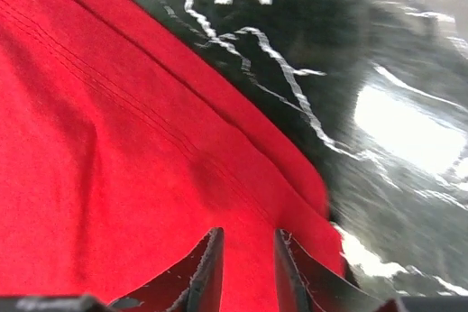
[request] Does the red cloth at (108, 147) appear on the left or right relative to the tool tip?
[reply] left
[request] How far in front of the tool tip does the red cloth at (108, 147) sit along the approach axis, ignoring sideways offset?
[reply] 1.4 in
